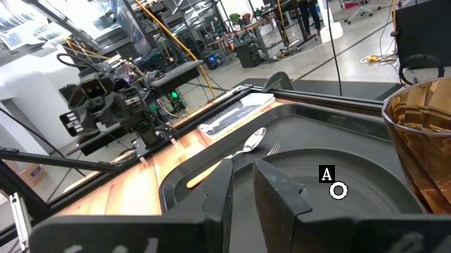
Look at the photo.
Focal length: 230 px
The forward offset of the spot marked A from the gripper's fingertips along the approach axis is 157 millimeters.
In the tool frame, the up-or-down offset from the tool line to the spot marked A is 127 millimeters down.
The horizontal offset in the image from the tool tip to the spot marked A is 142 millimeters right.
